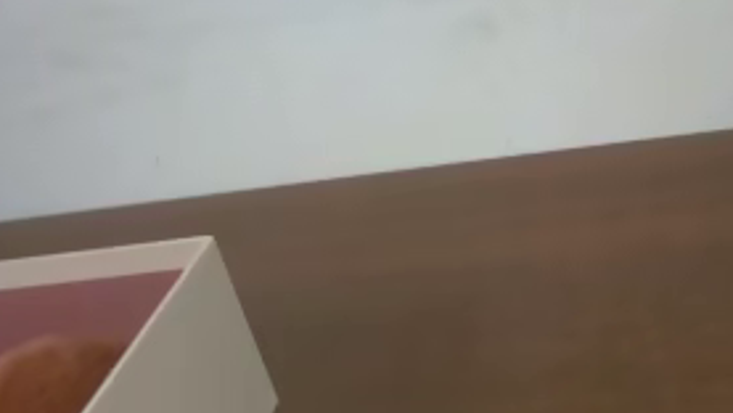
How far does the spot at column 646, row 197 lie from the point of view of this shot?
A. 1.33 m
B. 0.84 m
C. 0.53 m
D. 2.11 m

C

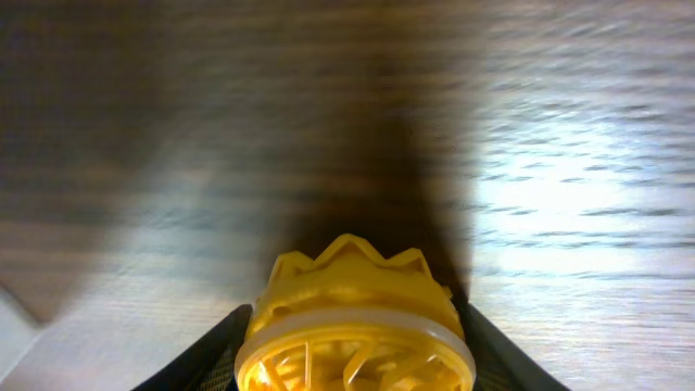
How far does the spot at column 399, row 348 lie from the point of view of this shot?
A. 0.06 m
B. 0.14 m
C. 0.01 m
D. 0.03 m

A

